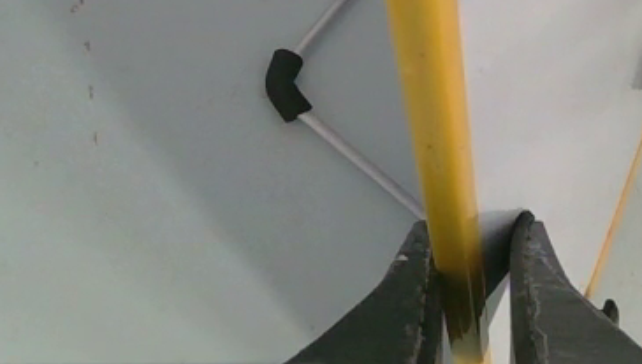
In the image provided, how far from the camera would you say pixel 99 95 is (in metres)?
0.255

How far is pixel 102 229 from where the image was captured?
0.246m

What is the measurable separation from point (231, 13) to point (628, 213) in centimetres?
20.1

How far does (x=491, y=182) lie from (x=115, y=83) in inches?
6.70

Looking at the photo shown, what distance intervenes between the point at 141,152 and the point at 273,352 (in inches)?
3.02

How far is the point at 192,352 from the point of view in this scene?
0.813ft

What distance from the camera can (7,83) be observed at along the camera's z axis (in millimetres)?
245

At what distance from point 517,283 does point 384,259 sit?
17.5 centimetres

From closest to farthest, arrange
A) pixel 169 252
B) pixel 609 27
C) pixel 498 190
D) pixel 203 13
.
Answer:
pixel 498 190 → pixel 609 27 → pixel 169 252 → pixel 203 13

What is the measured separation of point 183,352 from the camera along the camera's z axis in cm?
24.7

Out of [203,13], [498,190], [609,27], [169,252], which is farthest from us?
[203,13]

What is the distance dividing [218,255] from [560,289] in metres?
0.170

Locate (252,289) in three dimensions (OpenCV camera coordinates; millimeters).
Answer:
(-21, 35, 260)

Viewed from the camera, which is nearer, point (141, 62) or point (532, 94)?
point (532, 94)

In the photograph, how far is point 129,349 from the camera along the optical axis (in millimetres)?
241

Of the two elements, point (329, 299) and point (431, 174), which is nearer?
point (431, 174)

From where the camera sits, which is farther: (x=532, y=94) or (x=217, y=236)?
(x=217, y=236)

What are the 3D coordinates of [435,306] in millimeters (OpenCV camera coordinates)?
(15, 16, 98)

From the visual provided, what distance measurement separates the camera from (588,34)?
0.151 m

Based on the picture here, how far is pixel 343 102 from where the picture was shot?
11.45 inches

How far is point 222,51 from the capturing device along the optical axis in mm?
276

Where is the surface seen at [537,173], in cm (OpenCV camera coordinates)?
(4.2, -0.2, 14.4)

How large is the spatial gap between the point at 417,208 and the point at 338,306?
50 mm
